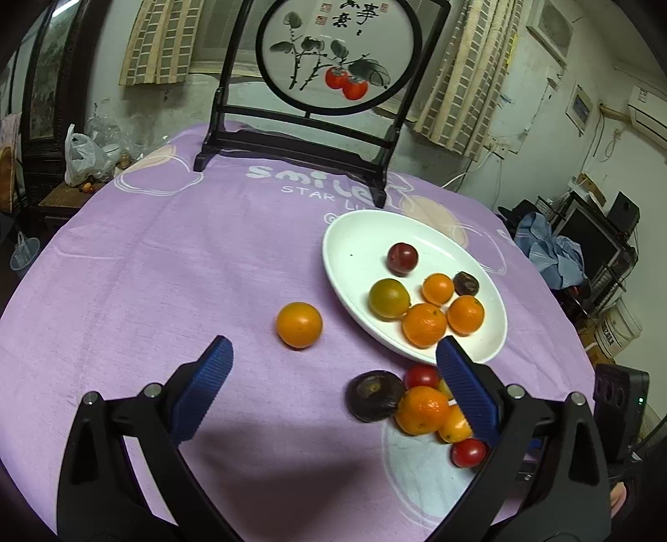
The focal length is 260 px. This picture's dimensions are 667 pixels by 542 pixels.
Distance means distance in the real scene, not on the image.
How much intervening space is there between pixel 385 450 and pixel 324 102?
495 millimetres

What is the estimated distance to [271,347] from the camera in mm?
198

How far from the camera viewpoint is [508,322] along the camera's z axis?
31.9 centimetres

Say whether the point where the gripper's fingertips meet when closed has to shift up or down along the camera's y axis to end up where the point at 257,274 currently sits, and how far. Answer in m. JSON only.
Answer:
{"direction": "up", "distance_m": 0.025}

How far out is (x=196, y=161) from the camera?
375 millimetres

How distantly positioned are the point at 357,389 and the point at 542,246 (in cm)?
123.6

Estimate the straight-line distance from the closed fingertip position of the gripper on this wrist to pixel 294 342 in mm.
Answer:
76

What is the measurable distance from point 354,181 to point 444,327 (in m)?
0.369

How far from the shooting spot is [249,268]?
253mm

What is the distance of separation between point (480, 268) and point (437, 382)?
0.222 metres

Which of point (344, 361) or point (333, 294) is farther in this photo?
point (333, 294)

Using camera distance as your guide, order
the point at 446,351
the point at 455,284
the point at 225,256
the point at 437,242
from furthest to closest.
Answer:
the point at 437,242, the point at 455,284, the point at 225,256, the point at 446,351

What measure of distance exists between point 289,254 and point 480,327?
25.3 cm

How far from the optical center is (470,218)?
1.808 ft

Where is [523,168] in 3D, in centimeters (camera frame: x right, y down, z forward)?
(109.2, -55.0, 109.2)

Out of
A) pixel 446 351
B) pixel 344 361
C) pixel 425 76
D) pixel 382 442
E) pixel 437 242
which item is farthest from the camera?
pixel 425 76

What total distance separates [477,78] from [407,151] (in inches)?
19.26

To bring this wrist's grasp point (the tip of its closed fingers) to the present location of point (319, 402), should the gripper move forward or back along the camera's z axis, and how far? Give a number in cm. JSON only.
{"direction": "forward", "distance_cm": 4.5}

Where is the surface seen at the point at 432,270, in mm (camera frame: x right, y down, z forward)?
(142, 8, 351)

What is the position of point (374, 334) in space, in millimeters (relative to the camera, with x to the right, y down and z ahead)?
(34, 57, 204)

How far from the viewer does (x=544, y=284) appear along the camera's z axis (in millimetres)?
466

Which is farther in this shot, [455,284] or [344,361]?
[455,284]

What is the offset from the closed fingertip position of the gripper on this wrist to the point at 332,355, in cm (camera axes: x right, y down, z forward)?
(-0.1, 4.3, 8.1)

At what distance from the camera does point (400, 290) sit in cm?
23.7

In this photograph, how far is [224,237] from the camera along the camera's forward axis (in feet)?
0.898

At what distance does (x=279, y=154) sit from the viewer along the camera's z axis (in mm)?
456

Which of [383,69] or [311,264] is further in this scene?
[383,69]
